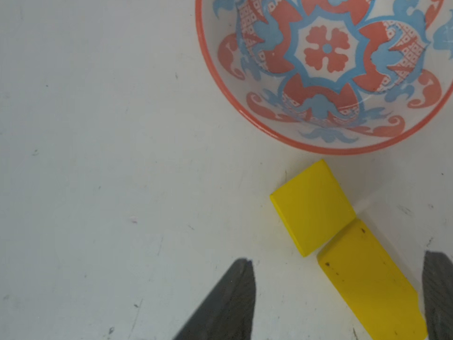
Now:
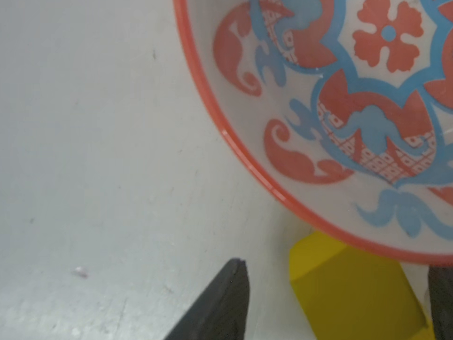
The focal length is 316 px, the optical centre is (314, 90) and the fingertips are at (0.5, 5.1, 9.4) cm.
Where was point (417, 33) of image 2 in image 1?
[345, 46]
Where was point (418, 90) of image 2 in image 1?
[349, 82]
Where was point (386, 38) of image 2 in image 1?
[326, 52]
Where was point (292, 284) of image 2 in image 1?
[274, 205]
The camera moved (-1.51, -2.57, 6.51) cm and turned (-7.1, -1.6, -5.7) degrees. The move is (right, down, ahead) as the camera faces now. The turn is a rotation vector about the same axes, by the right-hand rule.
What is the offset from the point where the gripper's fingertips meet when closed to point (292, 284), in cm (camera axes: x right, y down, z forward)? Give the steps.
Same point in image 1: (274, 205)
Lens distortion: small
With the camera's turn undone = (274, 205) rotated by (7.1, 1.6, 5.7) degrees = (275, 158)
Disparity in y = 158 - 284 = -126 px
Pixels from centre = 158 - 90 = 68 px
Depth = (focal length × move down - pixels from centre × move ahead) / disparity = (316 × (-2.57) - 68 × 6.51) / (-126) = (-812.12 - 442.68) / (-126) = -1254.8 / (-126) = 10.0 cm
Right of the camera ≈ -0.7 cm
Down from the camera ≈ 5.7 cm
Offset = (right, down, depth) - fingertips = (-0.7, 5.7, 10.0) - (0.5, 5.1, 9.4) = (-1.2, 0.6, 0.6) cm
Between the fingers? yes
